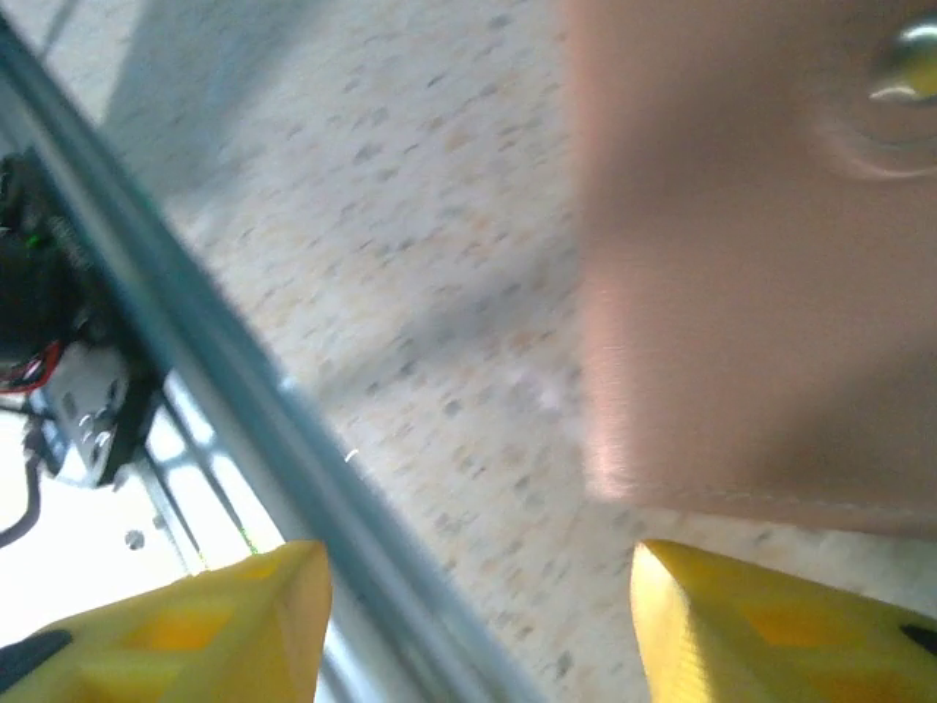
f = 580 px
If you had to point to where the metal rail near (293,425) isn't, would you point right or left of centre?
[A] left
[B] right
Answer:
B
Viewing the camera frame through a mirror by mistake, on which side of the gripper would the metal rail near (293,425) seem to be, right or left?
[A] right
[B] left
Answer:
A
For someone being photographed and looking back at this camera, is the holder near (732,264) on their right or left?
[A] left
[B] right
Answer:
A
